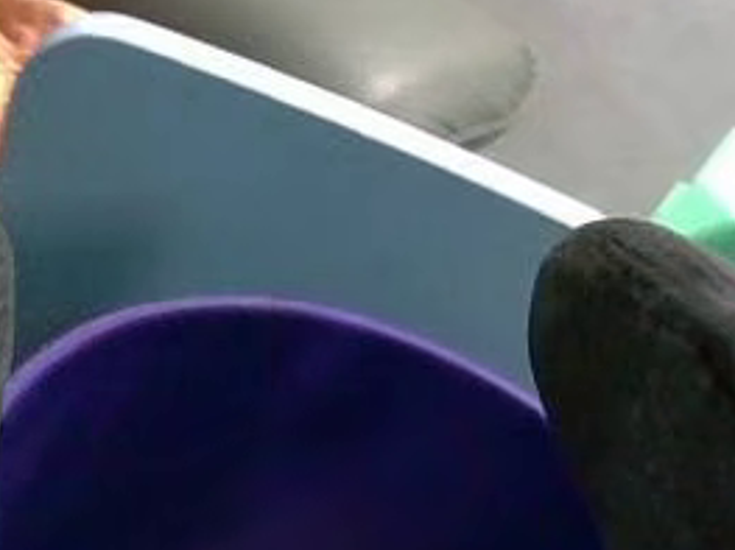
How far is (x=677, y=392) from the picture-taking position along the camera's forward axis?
0.081 m

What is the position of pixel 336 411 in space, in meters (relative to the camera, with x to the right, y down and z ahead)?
(-0.013, 0.051, 0.429)

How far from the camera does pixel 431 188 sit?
1.461ft

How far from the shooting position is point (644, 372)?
0.087 meters

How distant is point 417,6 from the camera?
0.853 m

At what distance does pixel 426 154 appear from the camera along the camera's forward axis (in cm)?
44.3

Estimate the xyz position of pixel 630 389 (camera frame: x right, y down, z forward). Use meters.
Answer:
(0.019, 0.008, 0.089)

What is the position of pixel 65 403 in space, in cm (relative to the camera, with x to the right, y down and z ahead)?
(-9.2, 3.9, 33.7)

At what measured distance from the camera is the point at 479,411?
433 mm

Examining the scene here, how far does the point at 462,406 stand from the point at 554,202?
9.4 centimetres

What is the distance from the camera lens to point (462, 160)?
17.89 inches

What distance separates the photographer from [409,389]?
43.0cm

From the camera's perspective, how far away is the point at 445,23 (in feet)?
2.802
